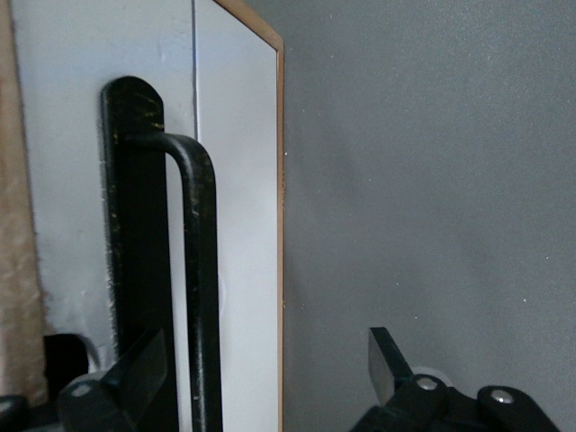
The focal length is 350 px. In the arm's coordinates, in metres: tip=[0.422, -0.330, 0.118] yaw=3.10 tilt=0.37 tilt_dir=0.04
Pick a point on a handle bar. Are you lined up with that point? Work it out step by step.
Handle bar: at (202, 269)
Where the gripper would land: (334, 278)
Offset right in the picture ≈ -0.008 m
Offset up in the picture ≈ 0.049 m
Picture right, in the arm's axes = (cos(yaw), sin(yaw)) = (cos(3.10), sin(3.10)) = (-0.999, 0.042)
Picture up, in the arm's axes = (-sin(yaw), cos(yaw)) = (-0.042, -0.999)
Move = offset right * picture right + offset up * picture up = -0.008 * (-0.999, 0.042) + 0.049 * (-0.042, -0.999) = (0.006, -0.049) m
New position = tip + move = (0.422, -0.330) + (0.006, -0.049) = (0.428, -0.379) m
Length of the move = sqrt(0.006^2 + (-0.049)^2) = 0.049 m
Lined up (within 0.02 m)? 0.049 >= 0.02, so no
